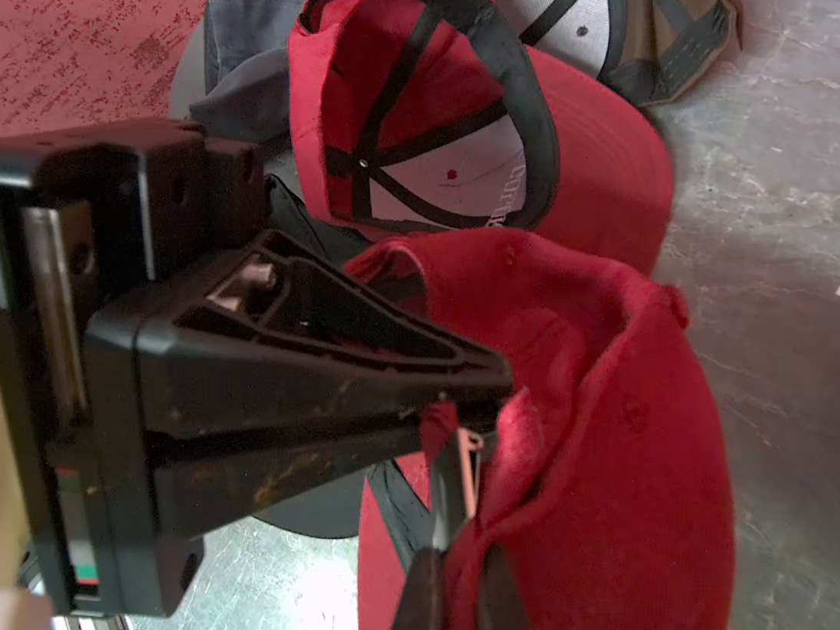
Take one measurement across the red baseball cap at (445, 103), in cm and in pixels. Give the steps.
Real size ≈ 23.0 cm
Endpoints: (290, 85), (654, 129)
Apparent size = √((654 - 290)² + (129 - 85)²) = 367 px
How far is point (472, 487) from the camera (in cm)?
9.6
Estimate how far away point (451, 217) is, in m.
0.392
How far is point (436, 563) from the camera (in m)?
0.083
